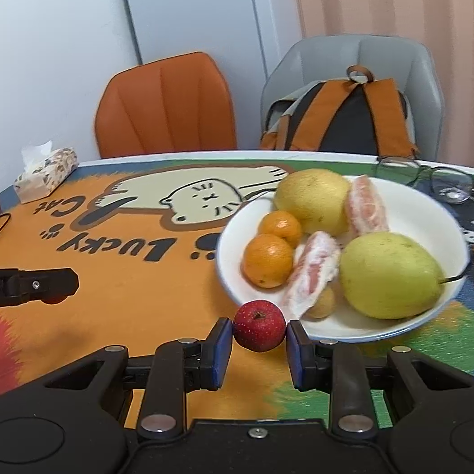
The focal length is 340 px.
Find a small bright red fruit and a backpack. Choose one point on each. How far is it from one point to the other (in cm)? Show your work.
Small bright red fruit: pixel (260, 325), depth ~ 13.6 cm
Backpack: pixel (343, 120), depth ~ 67.0 cm
Gap across the image ~ 35.1 cm
Depth gap = 67.0 - 13.6 = 53.4 cm
Straight-line distance = sqrt(gap across the image**2 + depth gap**2) = sqrt(35.1**2 + 53.4**2) = 63.9 cm
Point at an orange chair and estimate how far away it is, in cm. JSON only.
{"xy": [165, 106], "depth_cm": 104.9}
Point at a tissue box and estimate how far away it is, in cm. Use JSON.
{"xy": [46, 174], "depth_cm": 54.9}
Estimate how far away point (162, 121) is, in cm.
106.4
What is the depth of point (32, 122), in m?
0.769
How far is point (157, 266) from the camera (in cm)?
33.5
